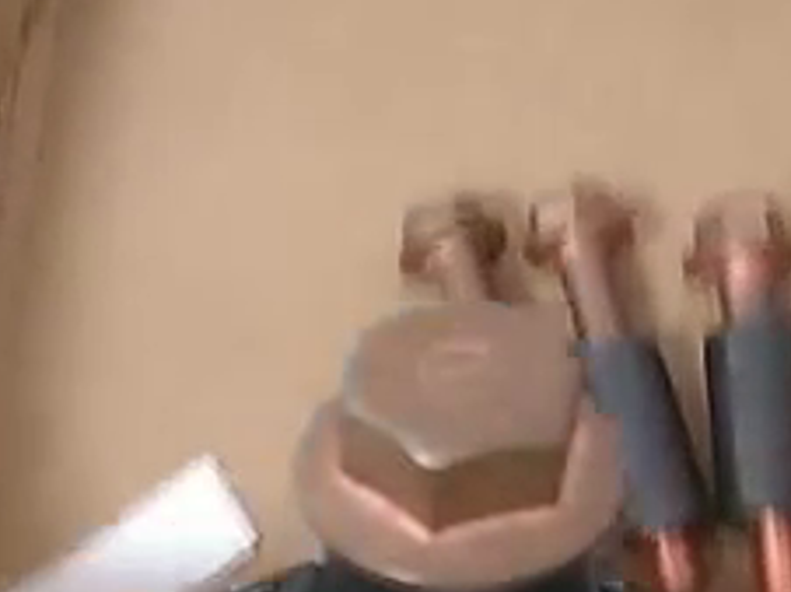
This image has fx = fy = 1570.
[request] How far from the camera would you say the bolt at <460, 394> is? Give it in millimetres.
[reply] 110 millimetres
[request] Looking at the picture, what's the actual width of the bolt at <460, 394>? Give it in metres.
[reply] 0.016 metres
